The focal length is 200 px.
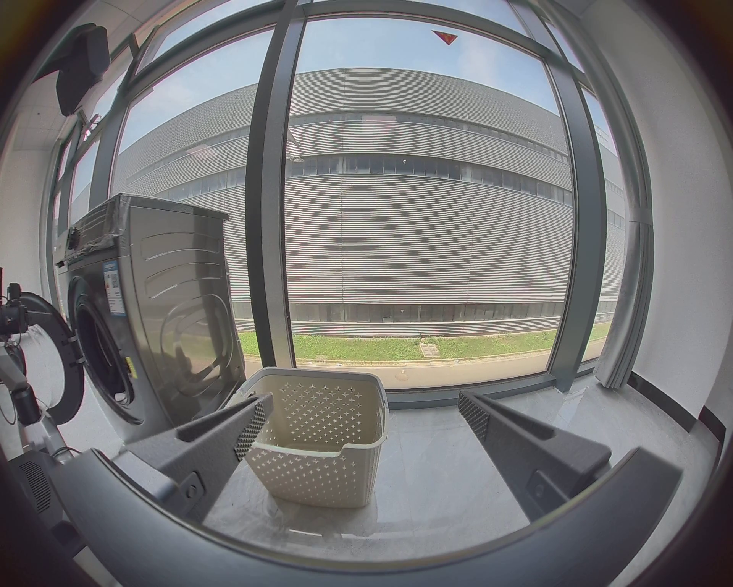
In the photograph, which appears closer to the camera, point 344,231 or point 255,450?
point 255,450

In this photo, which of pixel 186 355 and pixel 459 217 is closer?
pixel 186 355

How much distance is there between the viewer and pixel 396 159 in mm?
634

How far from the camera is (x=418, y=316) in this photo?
2.593ft

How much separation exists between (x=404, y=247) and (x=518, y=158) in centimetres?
66.7

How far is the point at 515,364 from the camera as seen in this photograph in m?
0.862

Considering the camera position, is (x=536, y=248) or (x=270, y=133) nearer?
(x=270, y=133)

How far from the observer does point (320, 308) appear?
0.780m

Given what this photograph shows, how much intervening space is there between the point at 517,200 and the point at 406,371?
0.894 metres

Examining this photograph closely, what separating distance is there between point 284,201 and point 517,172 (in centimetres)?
96.3

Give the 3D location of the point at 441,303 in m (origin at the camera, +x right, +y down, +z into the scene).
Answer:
(0.311, 0.043, 0.774)

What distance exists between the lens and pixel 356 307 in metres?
0.779

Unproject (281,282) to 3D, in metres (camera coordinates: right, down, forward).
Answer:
(-0.316, -0.039, 0.724)

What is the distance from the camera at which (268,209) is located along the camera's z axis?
602 millimetres

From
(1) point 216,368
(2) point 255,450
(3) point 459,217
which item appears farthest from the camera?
(3) point 459,217

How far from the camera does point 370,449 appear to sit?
315 millimetres

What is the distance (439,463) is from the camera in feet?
1.757

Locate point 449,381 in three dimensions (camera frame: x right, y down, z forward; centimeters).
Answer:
(41.0, 43.0, 87.4)

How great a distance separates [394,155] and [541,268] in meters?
0.820

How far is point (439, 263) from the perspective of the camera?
0.721 m

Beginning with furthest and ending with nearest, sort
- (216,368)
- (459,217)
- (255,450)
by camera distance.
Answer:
(459,217) → (216,368) → (255,450)

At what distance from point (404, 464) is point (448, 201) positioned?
0.953 metres

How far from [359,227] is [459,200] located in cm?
39.1
